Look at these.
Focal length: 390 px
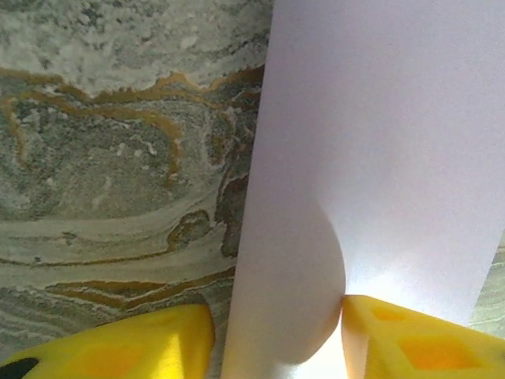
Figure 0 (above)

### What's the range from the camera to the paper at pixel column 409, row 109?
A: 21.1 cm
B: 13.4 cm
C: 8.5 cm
C

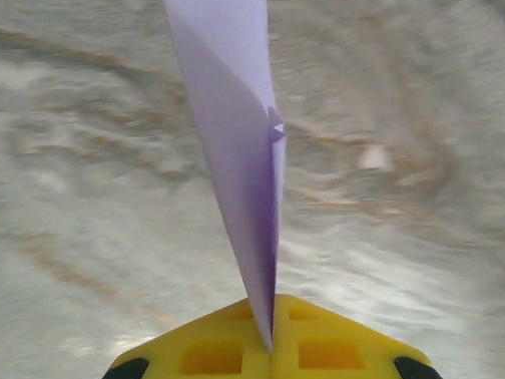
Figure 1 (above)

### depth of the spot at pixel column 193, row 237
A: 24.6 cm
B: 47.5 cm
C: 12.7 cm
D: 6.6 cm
A

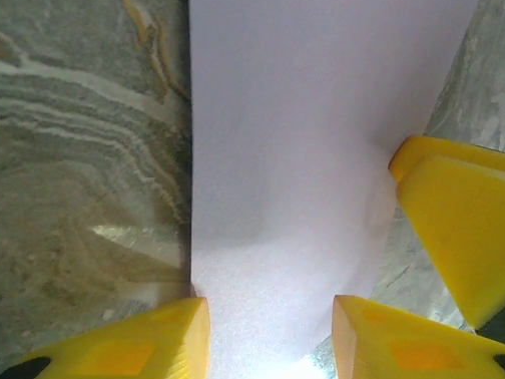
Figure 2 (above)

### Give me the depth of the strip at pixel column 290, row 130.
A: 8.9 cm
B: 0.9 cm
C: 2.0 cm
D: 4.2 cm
A

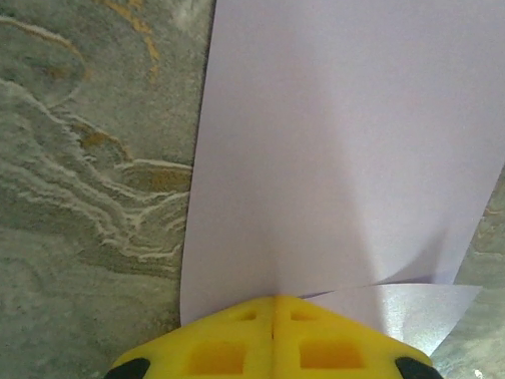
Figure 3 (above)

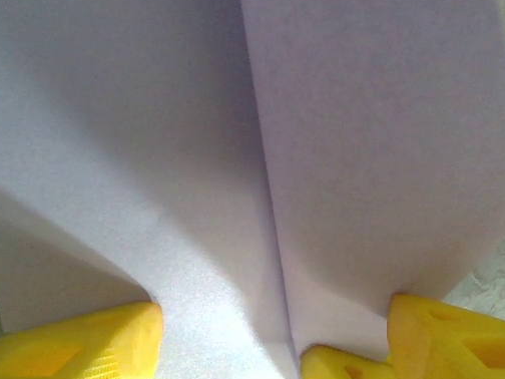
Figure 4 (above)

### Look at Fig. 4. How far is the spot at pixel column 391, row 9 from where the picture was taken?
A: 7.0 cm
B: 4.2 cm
A

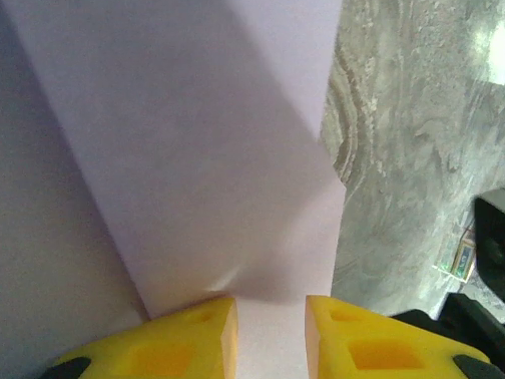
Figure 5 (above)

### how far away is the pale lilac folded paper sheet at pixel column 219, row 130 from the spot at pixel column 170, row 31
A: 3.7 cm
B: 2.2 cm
B

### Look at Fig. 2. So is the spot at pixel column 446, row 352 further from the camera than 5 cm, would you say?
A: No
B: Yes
B

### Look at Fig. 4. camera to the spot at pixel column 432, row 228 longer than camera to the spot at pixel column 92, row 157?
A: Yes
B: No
A

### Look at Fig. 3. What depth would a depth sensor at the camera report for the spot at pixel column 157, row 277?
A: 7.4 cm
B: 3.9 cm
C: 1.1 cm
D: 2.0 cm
A

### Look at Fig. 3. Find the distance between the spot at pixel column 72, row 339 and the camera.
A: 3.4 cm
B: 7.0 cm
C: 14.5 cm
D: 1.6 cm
B

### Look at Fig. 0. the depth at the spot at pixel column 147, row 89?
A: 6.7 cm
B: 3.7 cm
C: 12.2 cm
A

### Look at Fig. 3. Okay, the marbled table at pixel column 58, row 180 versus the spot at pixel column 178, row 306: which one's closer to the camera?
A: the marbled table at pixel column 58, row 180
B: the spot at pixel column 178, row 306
A

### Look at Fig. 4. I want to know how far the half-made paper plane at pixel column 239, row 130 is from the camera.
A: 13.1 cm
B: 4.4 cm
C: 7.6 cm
C

